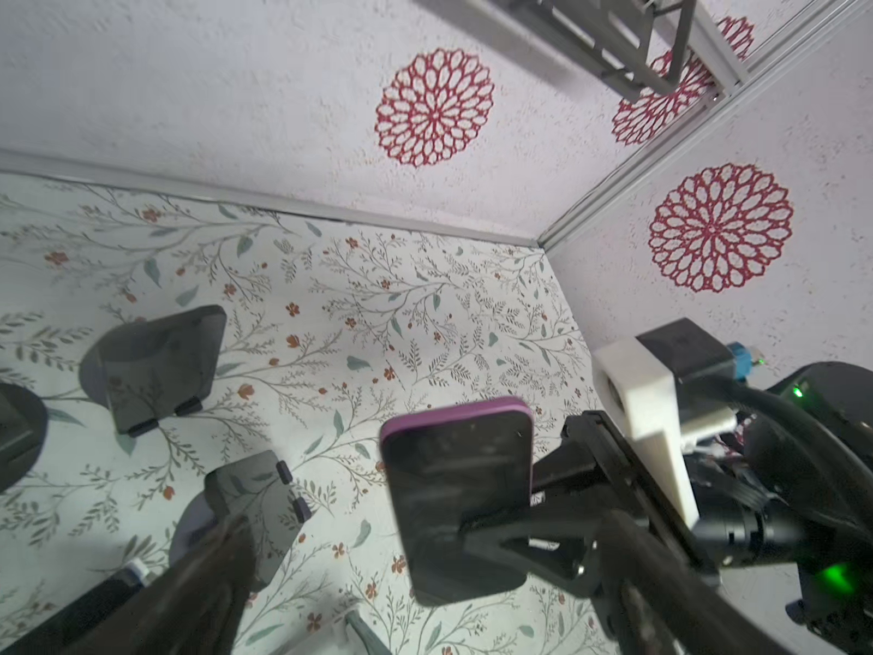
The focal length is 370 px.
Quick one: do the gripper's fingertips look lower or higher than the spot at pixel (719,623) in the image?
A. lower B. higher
B.

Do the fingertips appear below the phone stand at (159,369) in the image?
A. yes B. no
A.

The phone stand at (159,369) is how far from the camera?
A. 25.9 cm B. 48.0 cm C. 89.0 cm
A.

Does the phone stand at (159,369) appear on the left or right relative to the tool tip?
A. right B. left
B.

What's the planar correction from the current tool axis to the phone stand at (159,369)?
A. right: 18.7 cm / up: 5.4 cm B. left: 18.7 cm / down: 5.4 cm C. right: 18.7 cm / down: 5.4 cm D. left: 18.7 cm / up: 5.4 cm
B.

